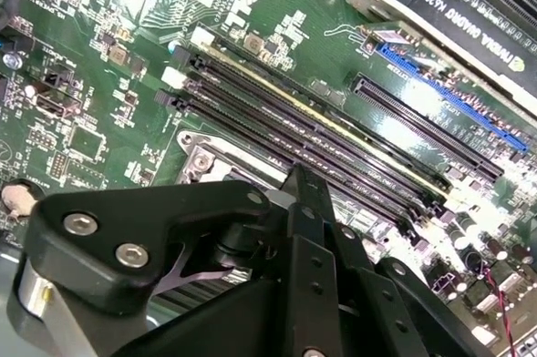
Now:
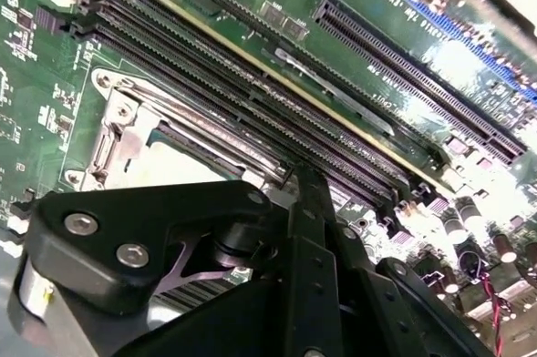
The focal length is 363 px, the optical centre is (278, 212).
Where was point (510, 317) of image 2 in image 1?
[509, 306]
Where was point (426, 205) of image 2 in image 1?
[438, 217]
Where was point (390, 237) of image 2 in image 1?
[413, 245]
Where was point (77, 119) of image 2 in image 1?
[158, 171]
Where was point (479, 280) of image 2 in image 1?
[482, 275]
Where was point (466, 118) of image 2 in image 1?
[460, 152]
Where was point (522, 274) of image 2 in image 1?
[514, 269]
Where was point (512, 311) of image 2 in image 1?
[510, 301]
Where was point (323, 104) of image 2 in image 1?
[357, 148]
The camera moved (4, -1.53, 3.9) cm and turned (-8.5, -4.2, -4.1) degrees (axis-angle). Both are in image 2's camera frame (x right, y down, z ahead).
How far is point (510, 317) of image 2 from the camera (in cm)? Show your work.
Same point in image 1: (509, 306)
Lens distortion: small
Corrected for the turn = (509, 306) rotated by (8.5, 4.2, 4.1) degrees = (535, 271)
Parallax in y = 271 - 317 = -46 px
Pixels from centre = 271 - 212 = 59 px
Depth = (focal length · move down - pixels from centre · move ahead) / parallax = (363 · (-1.53) - 59 · 3.9) / (-46) = (-555.39 - 230.1) / (-46) = -785.49 / (-46) = 17.1 cm
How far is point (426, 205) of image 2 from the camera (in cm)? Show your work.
Same point in image 1: (438, 217)
Lens distortion: small
Corrected for the turn = (438, 217) rotated by (8.5, 4.2, 4.1) degrees = (473, 175)
Parallax in x = 473 - 426 = 47 px
Pixels from centre = 473 - 278 = 195 px
Depth = (focal length · move right - pixels from centre · move ahead) / parallax = (363 · 4 - 195 · 3.9) / 47 = (1452 - 760.5) / 47 = 691.5 / 47 = 14.7 cm
